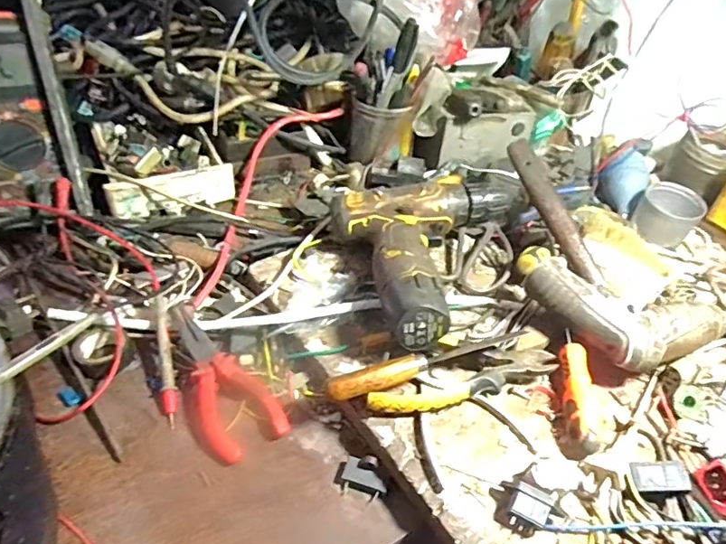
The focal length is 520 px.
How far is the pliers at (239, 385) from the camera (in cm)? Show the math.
Edges: (172, 310), (290, 430)
Actual span across the line of sight ≈ 14.2 cm
Apparent span = √((290 - 172)² + (430 - 310)²) = 168 px
Distance from the camera = focal length · actual span / apparent span = 520 · 14.2 / 168 = 44.0 cm
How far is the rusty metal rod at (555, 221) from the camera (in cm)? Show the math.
Edges: (516, 140), (592, 284)
Actual span across the line of sight ≈ 16.0 cm
Apparent span = √((592 - 516)² + (284 - 140)²) = 163 px
Distance from the camera = focal length · actual span / apparent span = 520 · 16.0 / 163 = 51.0 cm
